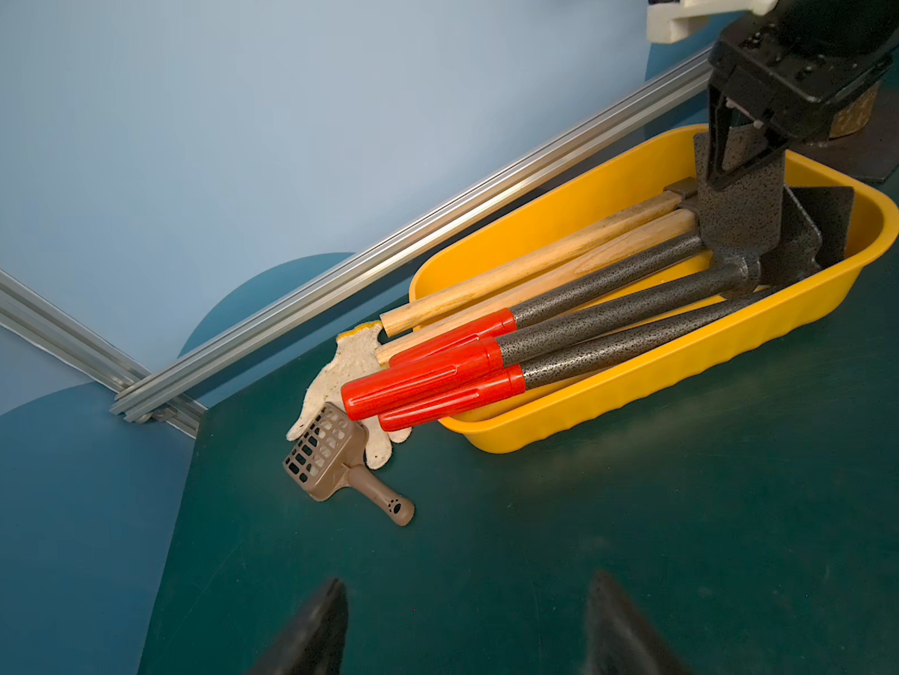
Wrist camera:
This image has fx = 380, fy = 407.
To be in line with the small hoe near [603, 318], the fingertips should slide 10 centimetres to the right.
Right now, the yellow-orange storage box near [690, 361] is 25 centimetres from the gripper tips.
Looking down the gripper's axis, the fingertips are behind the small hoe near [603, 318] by 20 centimetres.
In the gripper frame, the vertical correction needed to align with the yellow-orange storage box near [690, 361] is 3 centimetres down.
